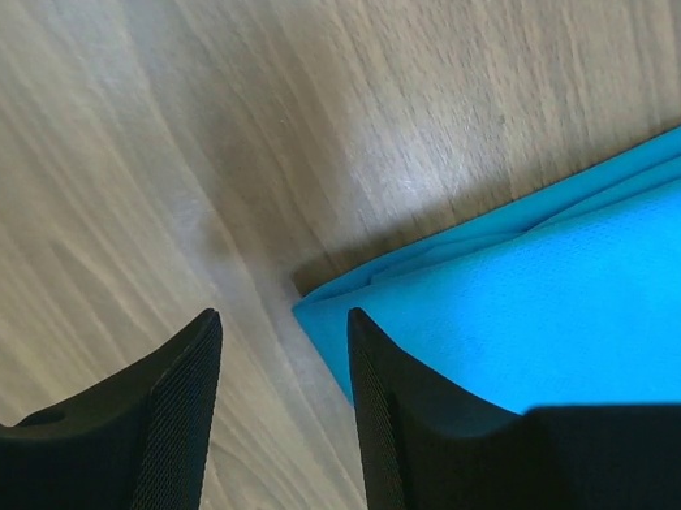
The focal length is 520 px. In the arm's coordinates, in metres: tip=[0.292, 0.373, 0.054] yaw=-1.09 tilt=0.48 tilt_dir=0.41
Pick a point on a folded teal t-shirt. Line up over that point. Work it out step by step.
Folded teal t-shirt: at (559, 314)
Where the gripper would land: (282, 275)
Offset right in the image ≈ 0.088 m
Offset up in the image ≈ -0.008 m
Image right, in the arm's axes = (cos(yaw), sin(yaw)) = (cos(-1.09), sin(-1.09)) = (0.462, -0.887)
Image up, in the arm's axes = (-sin(yaw), cos(yaw)) = (0.887, 0.462)
Move = offset right · image right + offset up · image up = 0.088 · (0.462, -0.887) + (-0.008) · (0.887, 0.462) = (0.034, -0.082) m
Target = tip + move = (0.292, 0.373) + (0.034, -0.082) = (0.326, 0.291) m
Length of the move = √(0.034² + (-0.082)²) = 0.089 m
Lined up before the move (within 0.02 m)? 0.089 ≥ 0.02, so no
